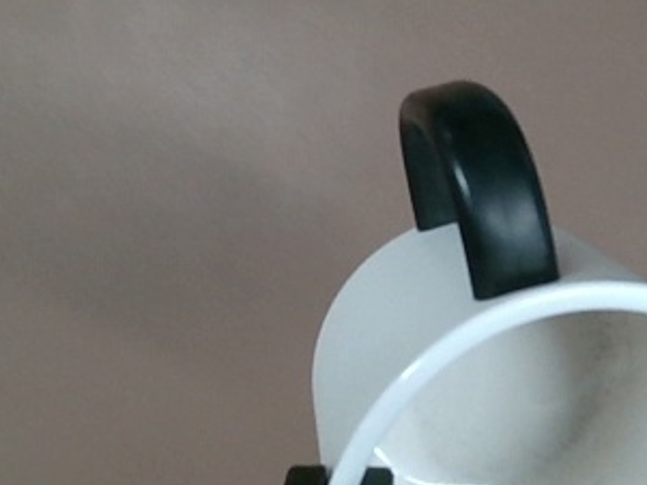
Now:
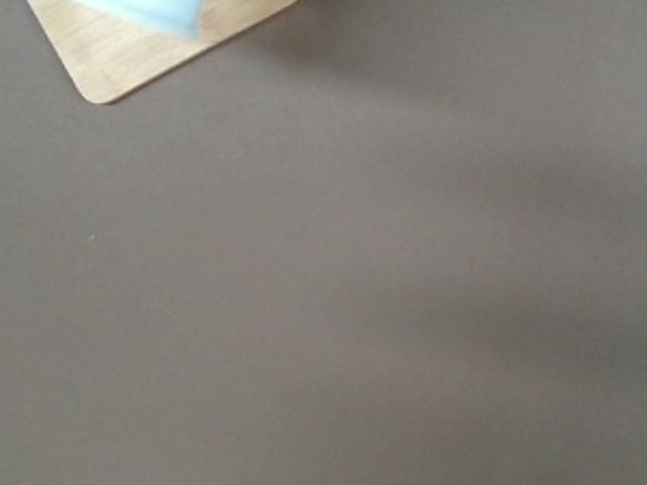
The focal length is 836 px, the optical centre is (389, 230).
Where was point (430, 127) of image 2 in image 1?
[183, 104]
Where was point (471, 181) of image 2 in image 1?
[217, 174]
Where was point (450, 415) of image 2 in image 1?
[141, 453]
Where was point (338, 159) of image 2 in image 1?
[77, 121]
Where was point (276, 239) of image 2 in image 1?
out of view
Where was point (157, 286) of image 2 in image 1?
out of view
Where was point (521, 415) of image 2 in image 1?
[223, 474]
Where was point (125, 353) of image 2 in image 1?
out of view
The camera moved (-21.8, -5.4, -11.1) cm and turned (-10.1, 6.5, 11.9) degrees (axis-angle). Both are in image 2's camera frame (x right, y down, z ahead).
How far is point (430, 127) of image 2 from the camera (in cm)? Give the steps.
Match in image 1: (183, 104)
Lens distortion: small
With the camera's turn undone = (183, 104) rotated by (10.1, -6.5, -11.9) degrees = (29, 1)
Shift in x = 29 − 430 = -401 px
Pixels from centre = 29 − 389 = -360 px
Depth = (focal length × move right − pixels from centre × move ahead) ÷ shift = (836 × (-21.8) − (-360) × (-11.1)) ÷ (-401) = (-18224.8 − 3996) ÷ (-401) = -22220.8 ÷ (-401) = 55.4 cm
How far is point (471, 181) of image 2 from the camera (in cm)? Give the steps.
Match in image 1: (217, 174)
Lens distortion: small
With the camera's turn undone = (217, 174) rotated by (10.1, -6.5, -11.9) degrees = (86, 69)
Shift in x = 86 − 471 = -385 px
Pixels from centre = 86 − 389 = -303 px
Depth = (focal length × move right − pixels from centre × move ahead) ÷ shift = (836 × (-21.8) − (-303) × (-11.1)) ÷ (-385) = (-18224.8 − 3363.3) ÷ (-385) = -21588.1 ÷ (-385) = 56.1 cm
